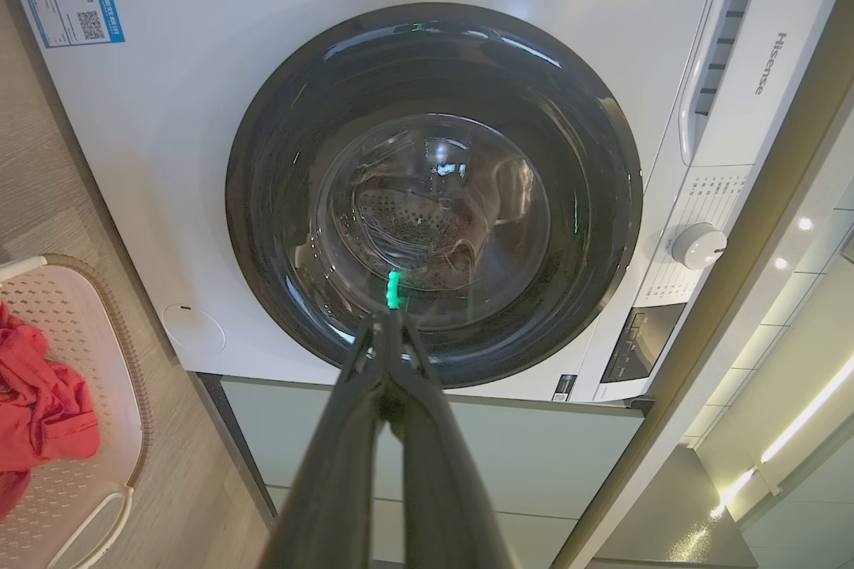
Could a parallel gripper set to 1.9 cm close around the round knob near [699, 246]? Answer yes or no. No
